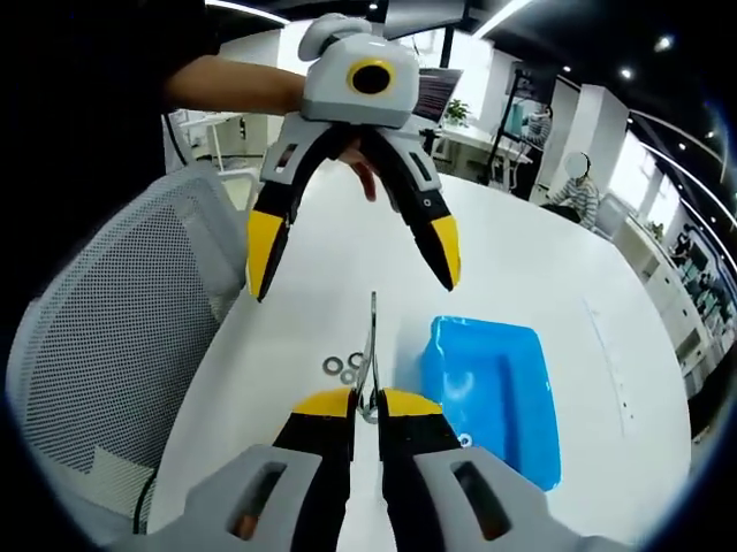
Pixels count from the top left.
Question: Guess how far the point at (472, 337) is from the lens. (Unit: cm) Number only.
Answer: 22.3

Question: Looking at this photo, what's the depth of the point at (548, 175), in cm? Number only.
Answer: 289.8

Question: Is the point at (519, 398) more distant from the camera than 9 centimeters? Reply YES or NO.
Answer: YES.

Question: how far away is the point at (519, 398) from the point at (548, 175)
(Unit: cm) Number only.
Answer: 427.8

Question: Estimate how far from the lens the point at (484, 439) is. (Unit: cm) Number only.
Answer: 17.5

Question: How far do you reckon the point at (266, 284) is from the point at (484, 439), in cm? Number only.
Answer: 22.6

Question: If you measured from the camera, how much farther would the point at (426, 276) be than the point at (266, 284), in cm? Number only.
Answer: 19.6

